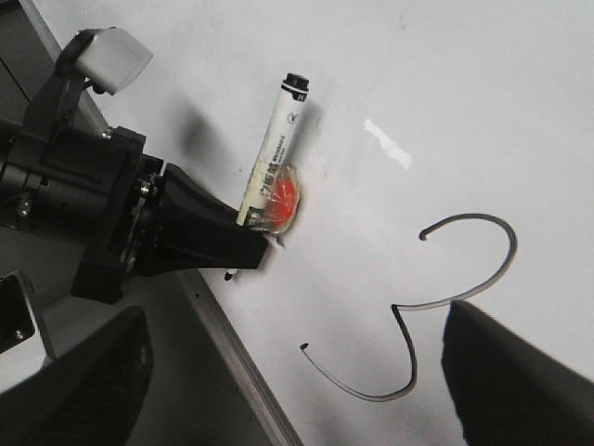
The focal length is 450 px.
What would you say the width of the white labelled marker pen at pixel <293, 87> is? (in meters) 0.016 m
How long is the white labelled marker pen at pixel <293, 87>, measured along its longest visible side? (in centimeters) Best guess, 9.2 cm.
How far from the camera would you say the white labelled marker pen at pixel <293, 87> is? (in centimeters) 25.1 cm or so.
